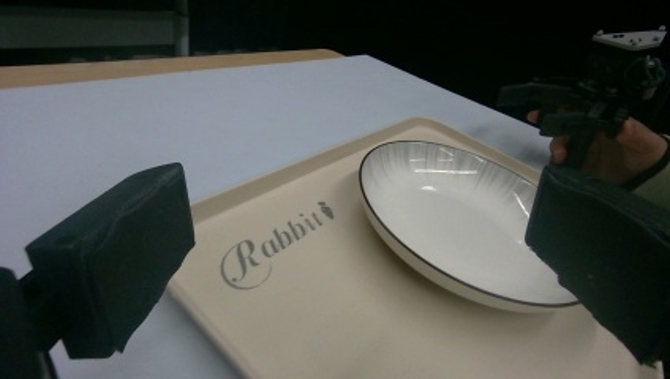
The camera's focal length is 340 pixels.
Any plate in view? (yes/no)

Yes.

